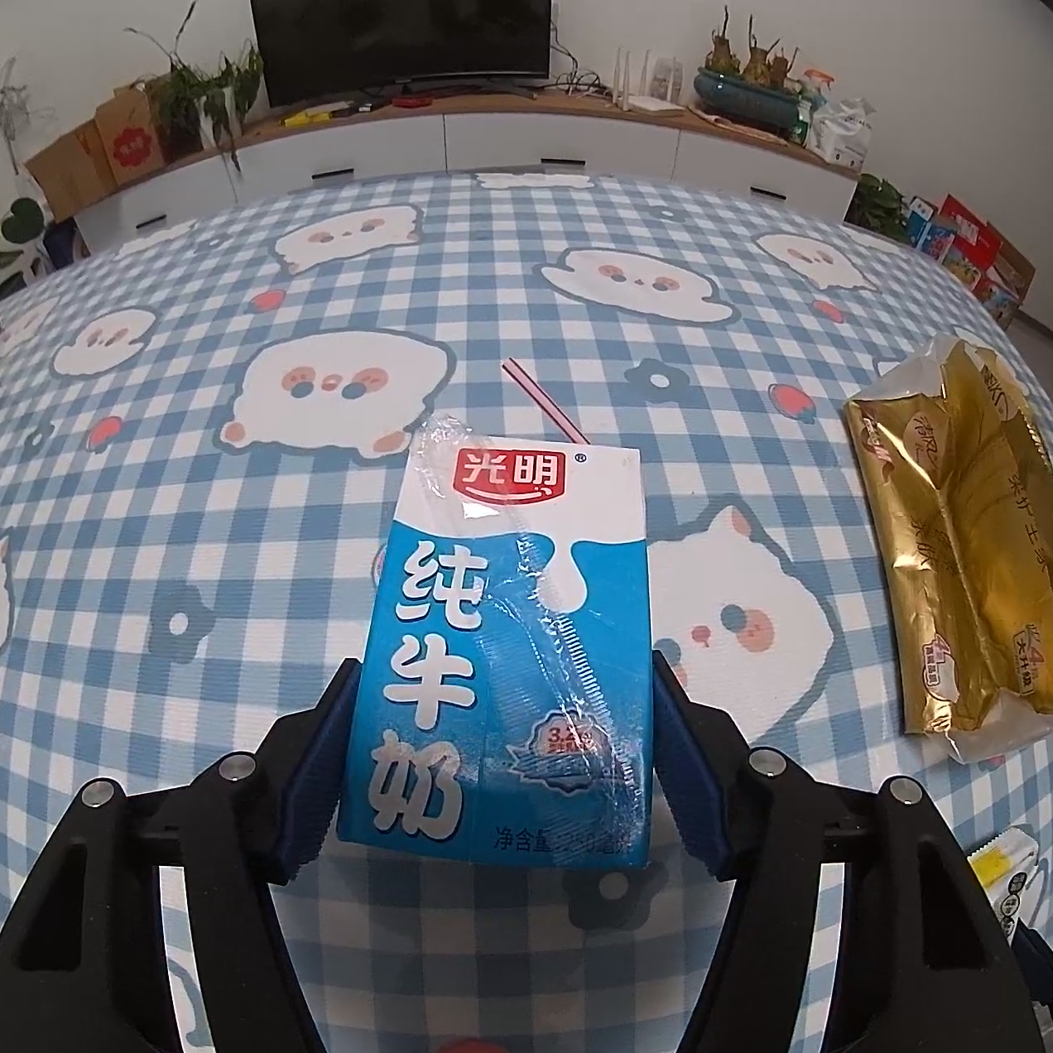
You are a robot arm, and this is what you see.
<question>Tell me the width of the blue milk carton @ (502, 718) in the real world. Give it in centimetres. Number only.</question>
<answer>6.2</answer>
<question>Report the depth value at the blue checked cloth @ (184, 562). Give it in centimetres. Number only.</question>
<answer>16.6</answer>
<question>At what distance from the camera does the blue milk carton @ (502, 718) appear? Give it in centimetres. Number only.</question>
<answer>10.0</answer>
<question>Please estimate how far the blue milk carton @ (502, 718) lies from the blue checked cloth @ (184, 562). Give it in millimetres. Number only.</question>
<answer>139</answer>
